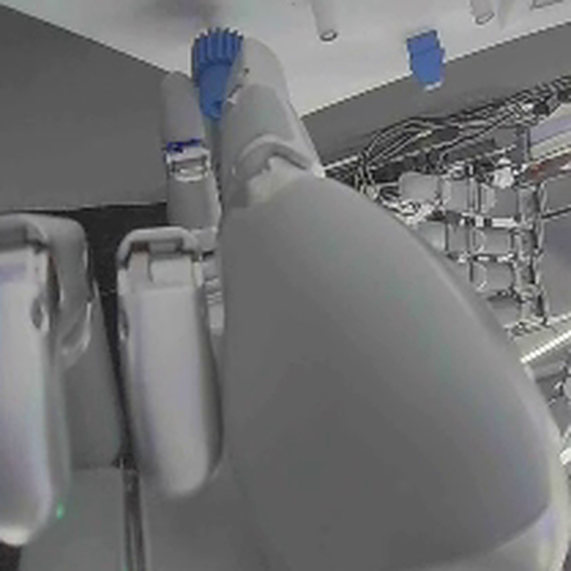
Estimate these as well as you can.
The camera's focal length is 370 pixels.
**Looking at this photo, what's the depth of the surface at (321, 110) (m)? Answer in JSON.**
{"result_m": 0.288}

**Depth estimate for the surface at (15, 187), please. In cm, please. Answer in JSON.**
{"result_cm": 26.9}

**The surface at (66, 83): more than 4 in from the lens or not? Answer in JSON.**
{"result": true}

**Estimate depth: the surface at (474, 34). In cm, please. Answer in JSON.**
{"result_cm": 18.6}

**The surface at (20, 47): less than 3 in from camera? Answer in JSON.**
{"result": false}

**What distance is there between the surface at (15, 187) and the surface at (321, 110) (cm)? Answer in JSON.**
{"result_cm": 27.0}

